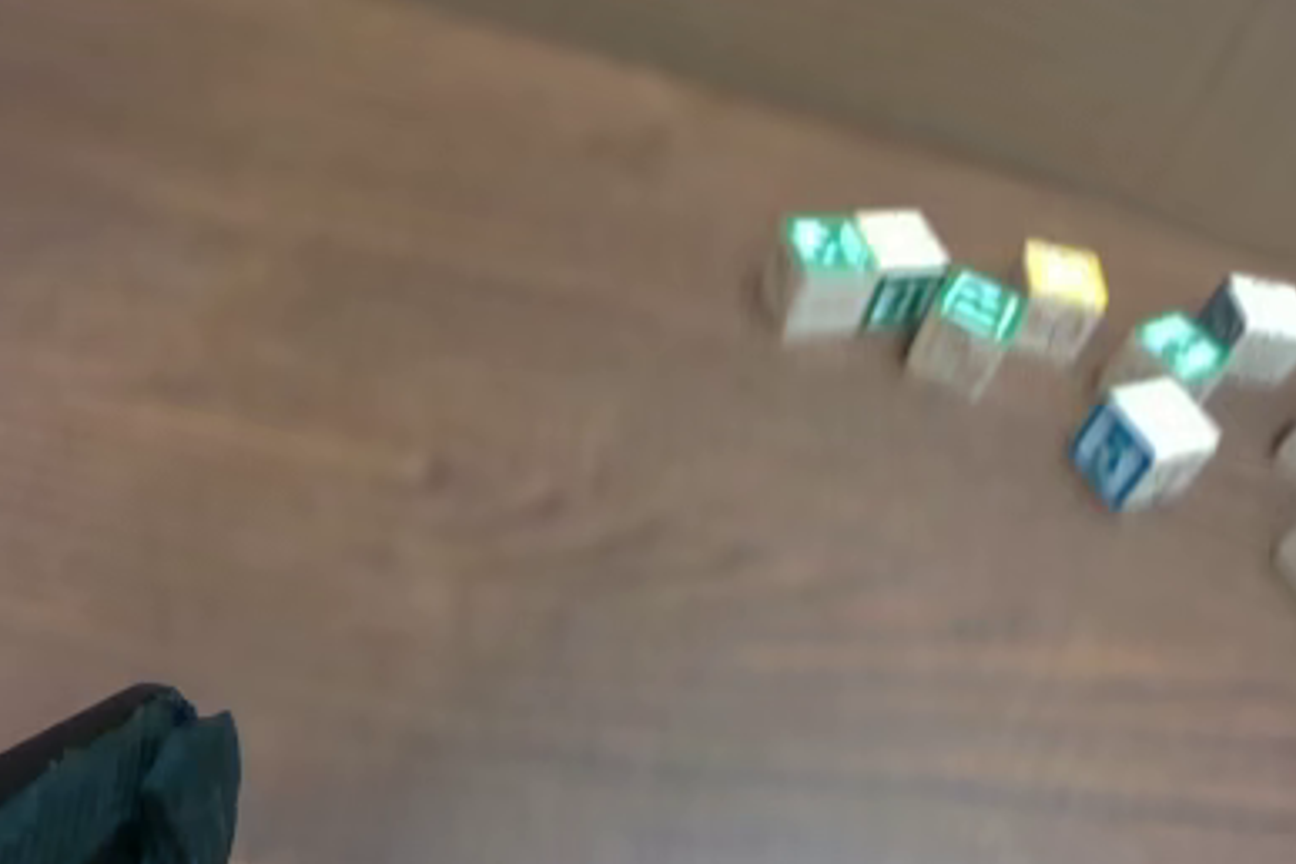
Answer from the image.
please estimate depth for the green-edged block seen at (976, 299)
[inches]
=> about 15.3 in
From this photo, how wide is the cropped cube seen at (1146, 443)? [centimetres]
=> about 4.5 cm
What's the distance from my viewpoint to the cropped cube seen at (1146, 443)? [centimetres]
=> about 35.6 cm
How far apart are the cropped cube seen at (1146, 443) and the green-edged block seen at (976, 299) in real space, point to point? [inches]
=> about 3.0 in
